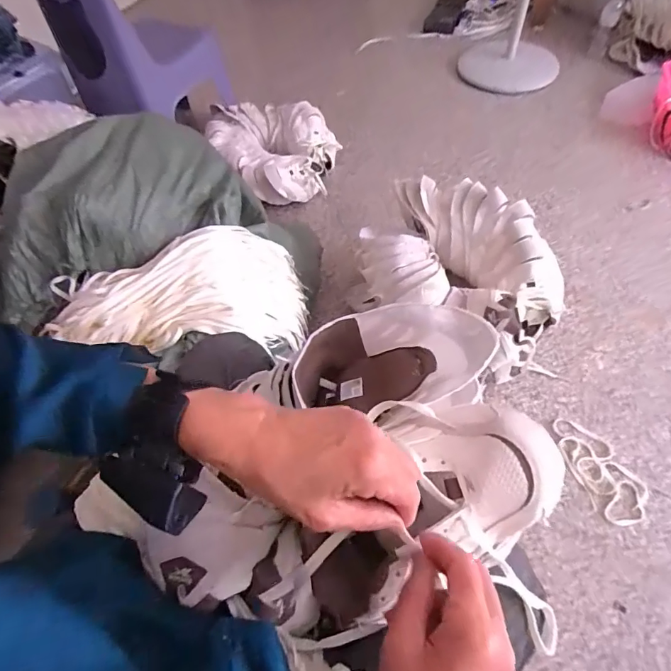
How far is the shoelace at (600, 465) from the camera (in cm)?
87.7
